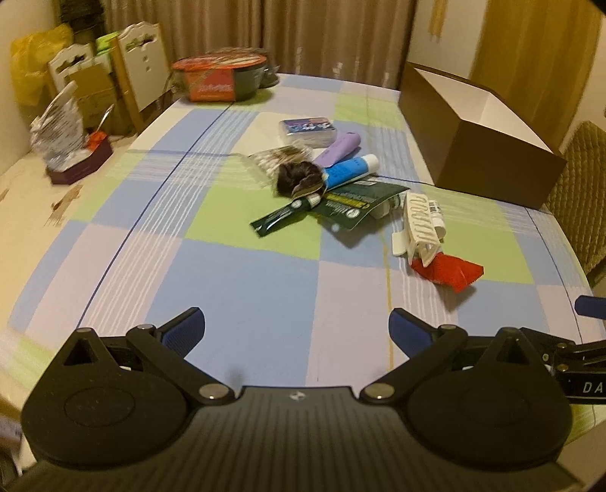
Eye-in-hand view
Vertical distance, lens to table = 8.8in
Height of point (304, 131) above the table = 1.0in
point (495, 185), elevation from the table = 1.1in
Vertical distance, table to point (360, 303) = 0.0in
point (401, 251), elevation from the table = 0.0in
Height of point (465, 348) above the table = 5.7in
